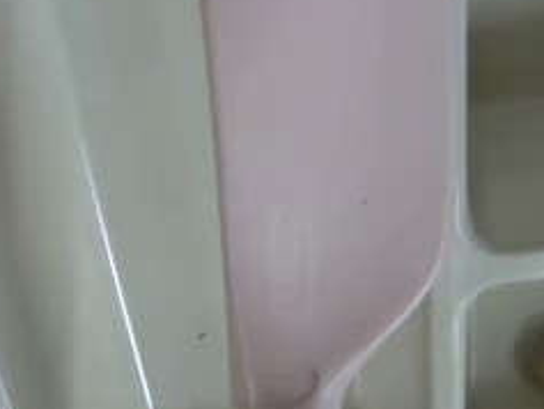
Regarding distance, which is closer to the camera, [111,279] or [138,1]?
[138,1]

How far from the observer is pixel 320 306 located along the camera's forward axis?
8.6 centimetres

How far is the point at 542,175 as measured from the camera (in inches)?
5.30

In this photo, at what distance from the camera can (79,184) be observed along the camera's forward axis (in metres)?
0.165

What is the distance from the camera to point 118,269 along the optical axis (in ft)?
0.575

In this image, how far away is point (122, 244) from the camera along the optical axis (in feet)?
0.568

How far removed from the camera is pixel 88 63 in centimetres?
15.6

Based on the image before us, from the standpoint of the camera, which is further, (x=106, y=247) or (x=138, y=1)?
(x=106, y=247)

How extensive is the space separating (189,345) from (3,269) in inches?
1.86

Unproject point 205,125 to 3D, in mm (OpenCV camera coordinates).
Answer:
(-14, -16, 160)

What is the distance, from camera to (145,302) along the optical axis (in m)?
0.179

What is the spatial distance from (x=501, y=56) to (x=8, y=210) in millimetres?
110

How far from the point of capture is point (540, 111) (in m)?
0.152

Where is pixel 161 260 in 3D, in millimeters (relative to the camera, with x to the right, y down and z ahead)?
(-26, 13, 175)

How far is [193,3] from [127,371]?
0.296ft

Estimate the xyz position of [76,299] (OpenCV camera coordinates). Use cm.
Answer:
(-4.6, 2.3, 17.6)

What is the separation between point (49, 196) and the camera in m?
0.167

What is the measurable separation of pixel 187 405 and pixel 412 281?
0.119 meters

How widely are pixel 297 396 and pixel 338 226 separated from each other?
21 mm
